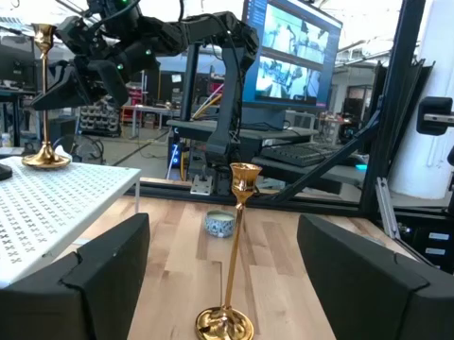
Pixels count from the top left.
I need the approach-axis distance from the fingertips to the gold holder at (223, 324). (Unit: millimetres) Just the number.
175
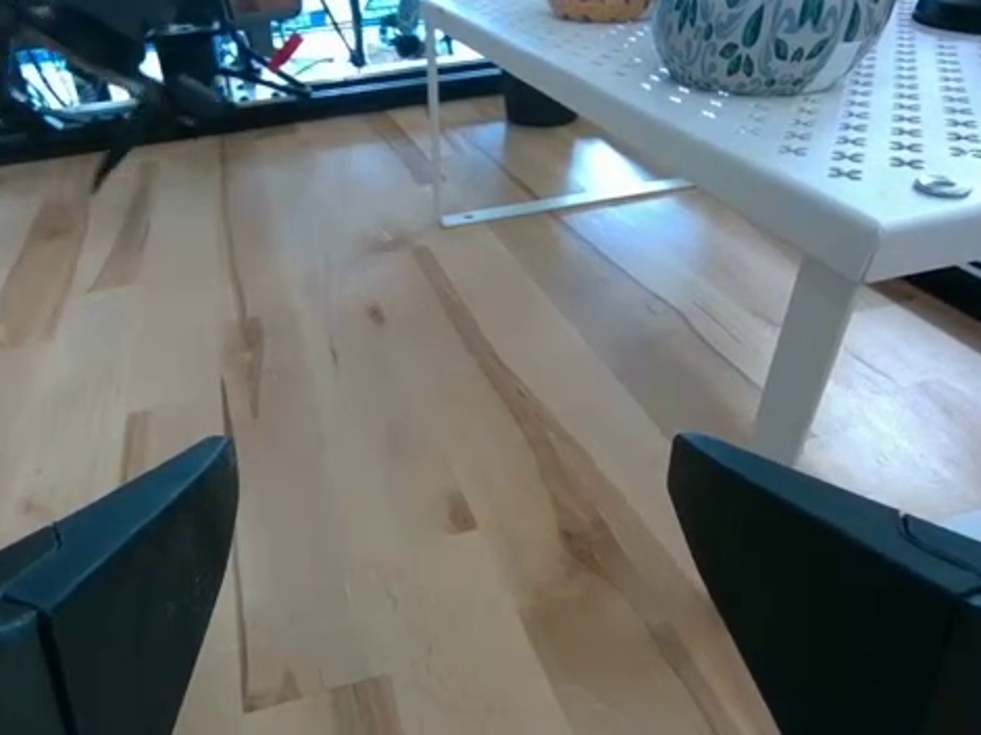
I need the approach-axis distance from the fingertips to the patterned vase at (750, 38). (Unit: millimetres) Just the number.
104
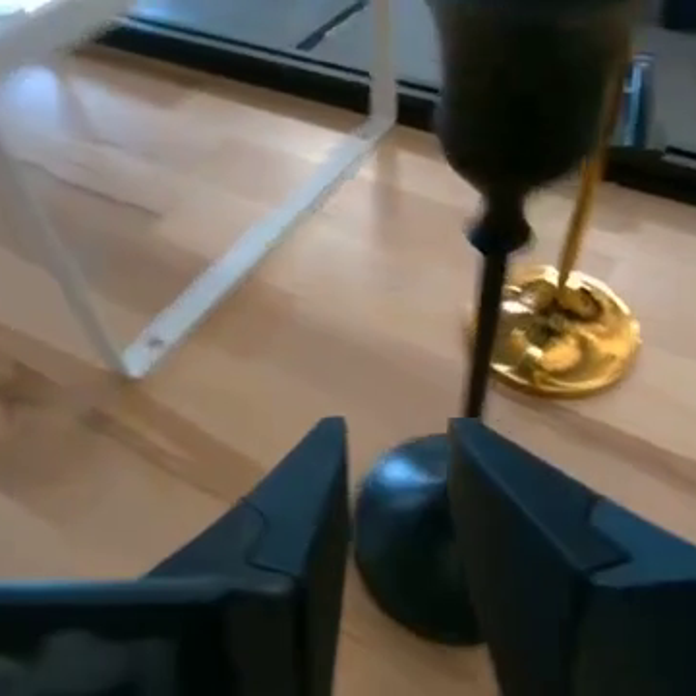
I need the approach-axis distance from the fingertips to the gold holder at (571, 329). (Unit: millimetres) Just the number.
132
